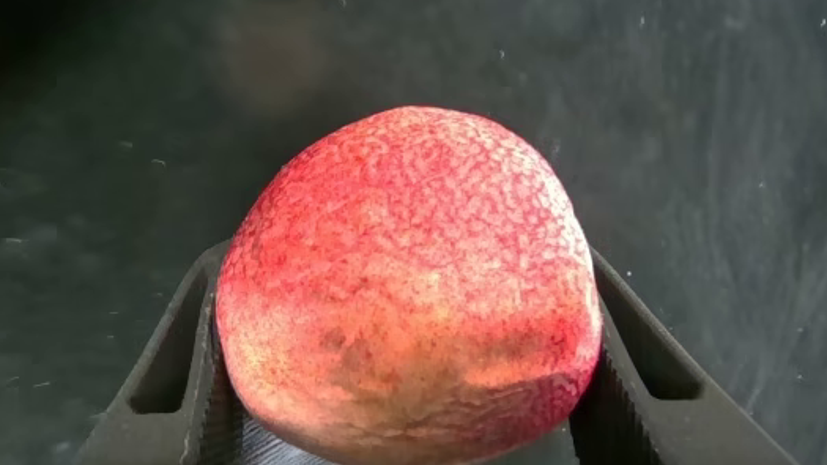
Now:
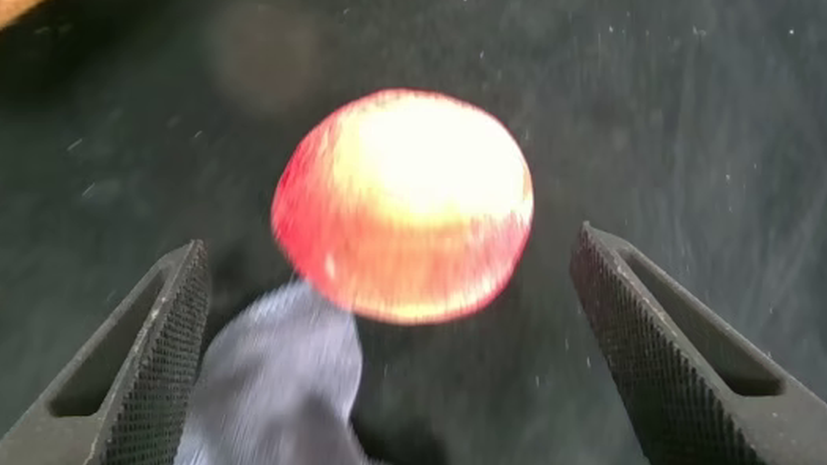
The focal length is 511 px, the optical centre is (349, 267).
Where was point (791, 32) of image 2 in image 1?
[823, 22]
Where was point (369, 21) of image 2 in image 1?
[372, 13]
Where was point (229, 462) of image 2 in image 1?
out of view
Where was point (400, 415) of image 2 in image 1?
out of view
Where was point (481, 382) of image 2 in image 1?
hidden
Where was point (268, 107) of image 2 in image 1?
[249, 124]
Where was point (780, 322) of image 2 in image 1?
[812, 341]
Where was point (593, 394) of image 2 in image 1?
hidden
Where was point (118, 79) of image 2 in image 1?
[51, 93]
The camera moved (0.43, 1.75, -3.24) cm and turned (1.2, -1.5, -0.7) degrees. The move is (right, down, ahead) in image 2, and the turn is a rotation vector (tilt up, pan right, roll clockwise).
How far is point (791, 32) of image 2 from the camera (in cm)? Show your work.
Match in image 1: (823, 22)
Lens distortion: small
Without the rotation = (823, 22) rotated by (-1.2, 1.5, 0.7) degrees = (847, 35)
Disparity in x = 847 − 791 = 56 px
Pixels from centre = 847 − 349 = 498 px
Depth = (focal length × move right − pixels from centre × move ahead) ÷ disparity = (511 × 0.43 − 498 × (-3.24)) ÷ 56 = (219.73 − (-1613.52)) ÷ 56 = 1833.25 ÷ 56 = 32.7 cm
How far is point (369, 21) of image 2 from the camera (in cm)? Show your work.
Match in image 1: (372, 13)
Lens distortion: small
Without the rotation = (372, 13) rotated by (-1.2, 1.5, 0.7) degrees = (388, 26)
Disparity in x = 388 − 369 = 19 px
Pixels from centre = 388 − 349 = 39 px
Depth = (focal length × move right − pixels from centre × move ahead) ÷ disparity = (511 × 0.43 − 39 × (-3.24)) ÷ 19 = (219.73 − (-126.36)) ÷ 19 = 346.09 ÷ 19 = 18.2 cm
